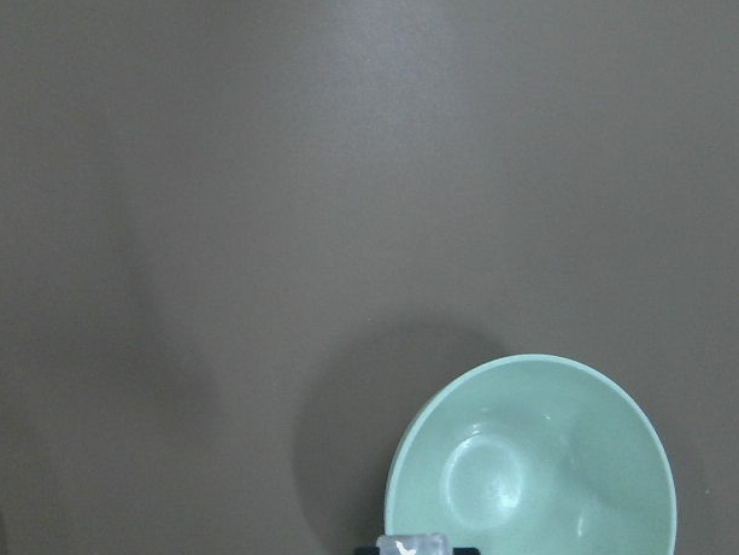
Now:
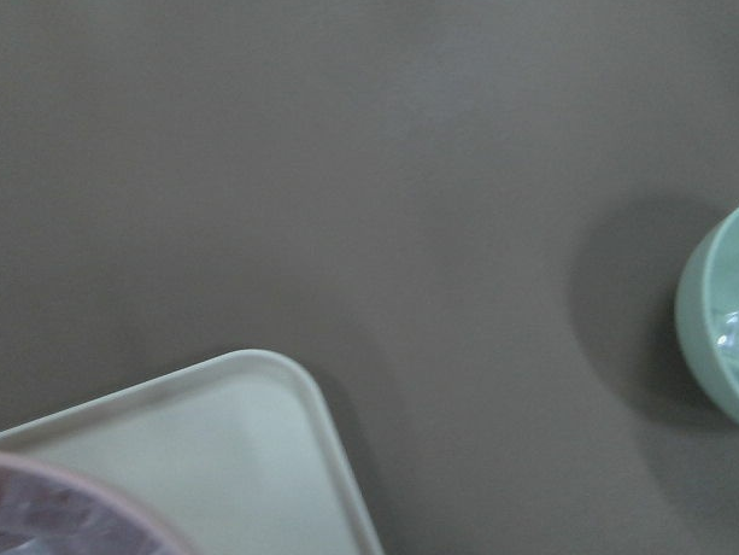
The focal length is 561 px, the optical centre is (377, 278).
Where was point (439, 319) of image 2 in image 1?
[132, 438]
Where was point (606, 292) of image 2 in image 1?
[339, 427]
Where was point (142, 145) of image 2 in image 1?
out of view
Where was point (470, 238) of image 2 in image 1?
[193, 347]
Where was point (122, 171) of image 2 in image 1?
out of view
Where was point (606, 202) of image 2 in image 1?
[365, 323]
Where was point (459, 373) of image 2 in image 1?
[142, 504]
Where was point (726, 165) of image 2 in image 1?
[512, 298]
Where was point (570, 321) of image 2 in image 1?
[289, 456]
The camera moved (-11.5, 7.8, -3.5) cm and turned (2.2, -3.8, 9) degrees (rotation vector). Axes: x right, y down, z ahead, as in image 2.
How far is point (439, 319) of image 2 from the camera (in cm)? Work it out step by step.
Same point in image 1: (132, 438)
Lens distortion: small
Corrected for the turn = (132, 438) rotated by (-2.2, 3.8, -9) degrees = (201, 490)
Shift in x = 201 − 439 = -238 px
Pixels from centre = 201 − 377 = -176 px
Depth = (focal length × move right − pixels from centre × move ahead) / shift = (561 × (-11.5) − (-176) × (-3.5)) / (-238) = (-6451.5 − 616) / (-238) = -7067.5 / (-238) = 29.7 cm
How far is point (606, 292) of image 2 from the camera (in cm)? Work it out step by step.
Same point in image 1: (339, 427)
Lens distortion: small
Corrected for the turn = (339, 427) rotated by (-2.2, 3.8, -9) degrees = (402, 451)
Shift in x = 402 − 606 = -204 px
Pixels from centre = 402 − 377 = 25 px
Depth = (focal length × move right − pixels from centre × move ahead) / shift = (561 × (-11.5) − 25 × (-3.5)) / (-204) = (-6451.5 − (-87.5)) / (-204) = -6364 / (-204) = 31.2 cm
